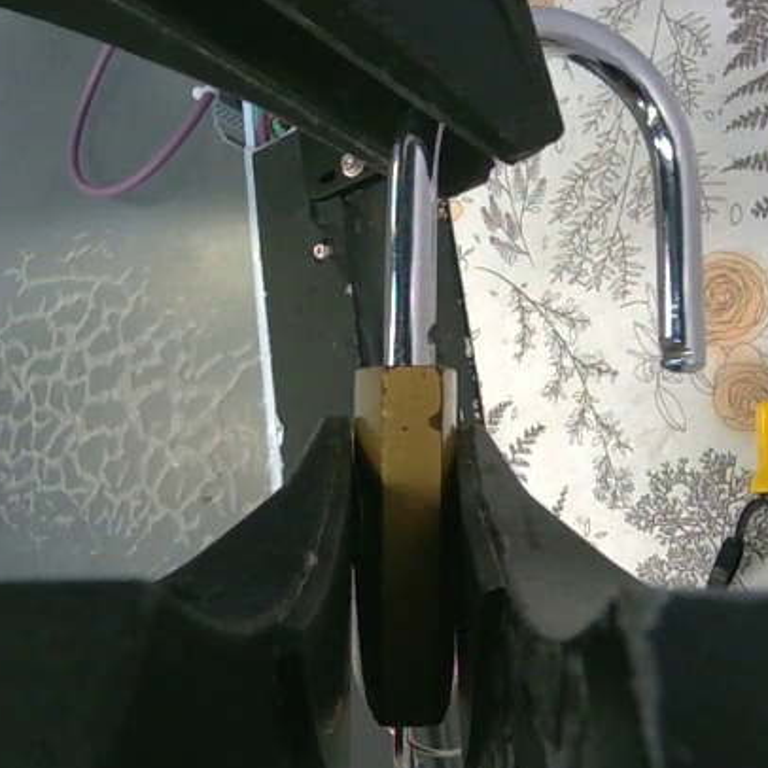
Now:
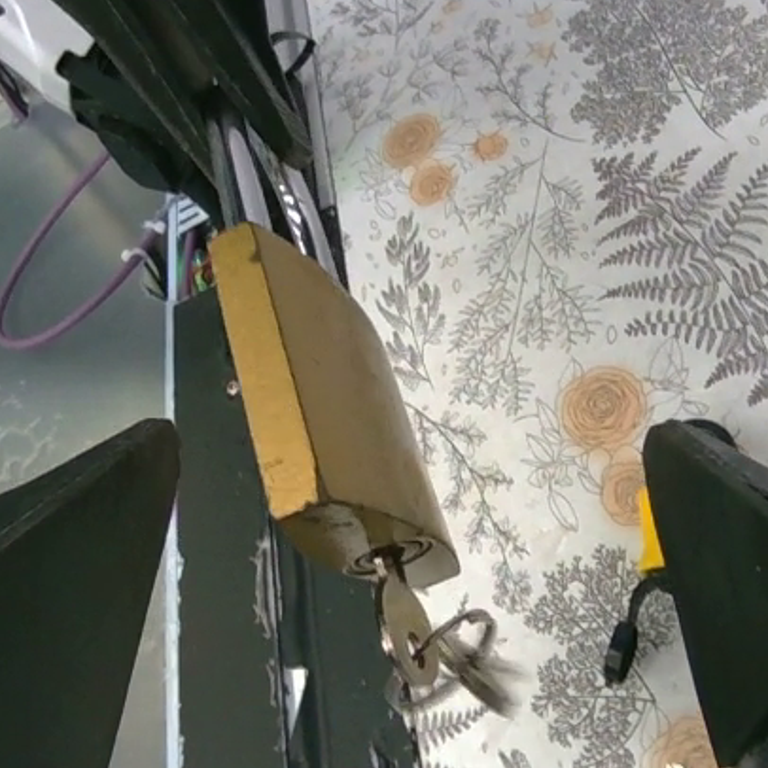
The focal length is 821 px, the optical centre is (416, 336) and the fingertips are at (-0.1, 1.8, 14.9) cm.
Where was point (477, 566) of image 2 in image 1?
[578, 458]
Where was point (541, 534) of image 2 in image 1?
[647, 431]
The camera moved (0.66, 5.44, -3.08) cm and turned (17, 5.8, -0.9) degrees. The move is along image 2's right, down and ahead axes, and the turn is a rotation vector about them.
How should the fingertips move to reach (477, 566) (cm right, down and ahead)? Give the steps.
Same point in image 1: (578, 458)
Lens distortion: small
Without the rotation = (578, 458) rotated by (-17, -5.8, 0.9) degrees = (500, 725)
Shift in y = 725 − 566 = 159 px
Pixels from centre = 725 − 336 = 389 px
Depth = (focal length × move down − pixels from centre × move ahead) / shift = (821 × 5.44 − 389 × (-3.08)) / 159 = (4466.24 − (-1198.12)) / 159 = 5664.36 / 159 = 35.6 cm
Right of the camera = (x − centre x) × depth / focal length = (477 − 416) × 35.6 / 821 = 2.6 cm
Down from the camera = (y − centre y) × depth / focal length = (566 − 336) × 35.6 / 821 = 10.0 cm
From the fingertips = (right, down, depth) − fingertips = (2.6, 10.0, 35.6) − (-0.1, 1.8, 14.9) = (2.7, 8.2, 20.7) cm
Between the fingers? no
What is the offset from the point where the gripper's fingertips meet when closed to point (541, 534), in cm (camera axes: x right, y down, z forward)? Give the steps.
Same point in image 1: (647, 431)
Lens distortion: small
Without the rotation = (647, 431) rotated by (-17, -5.8, 0.9) degrees = (571, 693)
Shift in y = 693 − 534 = 159 px
Pixels from centre = 693 − 336 = 357 px
Depth = (focal length × move down − pixels from centre × move ahead) / shift = (821 × 5.44 − 357 × (-3.08)) / 159 = (4466.24 − (-1099.56)) / 159 = 5565.8 / 159 = 35.0 cm
Right of the camera = (x − centre x) × depth / focal length = (541 − 416) × 35.0 / 821 = 5.3 cm
Down from the camera = (y − centre y) × depth / focal length = (534 − 336) × 35.0 / 821 = 8.4 cm
From the fingertips = (right, down, depth) − fingertips = (5.3, 8.4, 35.0) − (-0.1, 1.8, 14.9) = (5.4, 6.6, 20.1) cm
Between the fingers? no
